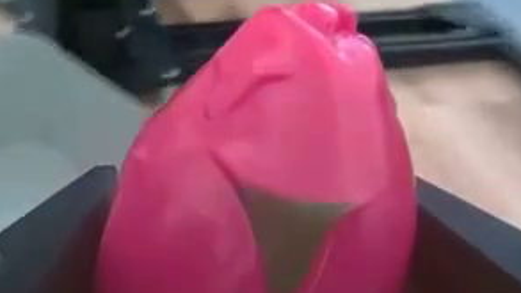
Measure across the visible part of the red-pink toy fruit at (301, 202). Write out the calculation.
Real size: about 4.2 cm
Endpoints: (114, 202), (415, 202)
Size in the image = 415 - 114 = 301 px
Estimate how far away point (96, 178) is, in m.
0.098
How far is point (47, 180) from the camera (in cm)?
36.4
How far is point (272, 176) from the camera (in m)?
0.073
